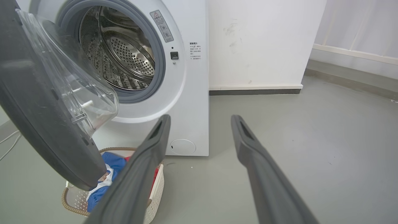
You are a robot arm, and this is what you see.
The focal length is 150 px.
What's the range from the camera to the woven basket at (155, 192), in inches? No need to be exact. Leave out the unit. 18
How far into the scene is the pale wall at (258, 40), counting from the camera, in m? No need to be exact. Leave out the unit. 0.94
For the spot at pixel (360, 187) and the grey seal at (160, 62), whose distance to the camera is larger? spot at pixel (360, 187)
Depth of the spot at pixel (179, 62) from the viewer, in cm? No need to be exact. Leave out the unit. 47
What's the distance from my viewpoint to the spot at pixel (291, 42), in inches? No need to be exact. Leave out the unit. 37
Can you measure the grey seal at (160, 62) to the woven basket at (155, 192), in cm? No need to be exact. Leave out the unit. 40
